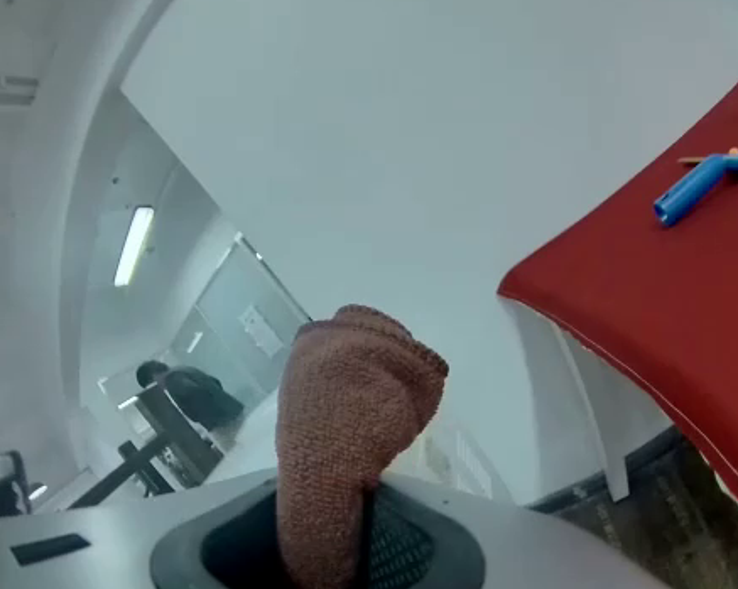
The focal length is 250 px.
closer to camera: the spot at pixel x=146, y=491 or the spot at pixel x=166, y=407? Tell me briefly.
That's the spot at pixel x=166, y=407.
closer to camera: the spot at pixel x=461, y=407 or the spot at pixel x=174, y=356? Tell me briefly.
That's the spot at pixel x=461, y=407.
closer to camera: the spot at pixel x=502, y=223 or the spot at pixel x=90, y=409? Tell me briefly.
That's the spot at pixel x=502, y=223.
Work out how far the spot at pixel x=247, y=196 is from the camera's viewpoint. Tell me briefly.
Depth: 574 millimeters.
